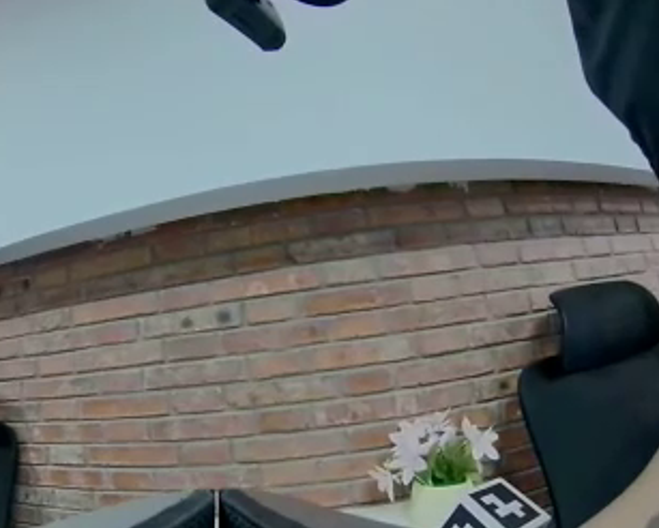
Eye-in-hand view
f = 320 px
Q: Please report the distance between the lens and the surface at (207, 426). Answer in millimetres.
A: The z-distance from the camera to the surface at (207, 426) is 601 mm.
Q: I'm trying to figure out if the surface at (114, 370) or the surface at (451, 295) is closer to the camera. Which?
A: Of the surface at (451, 295) and the surface at (114, 370), the one nearer the lens is the surface at (114, 370).
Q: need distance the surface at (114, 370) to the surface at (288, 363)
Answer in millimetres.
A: As the crow flies, the surface at (114, 370) to the surface at (288, 363) is 410 mm.
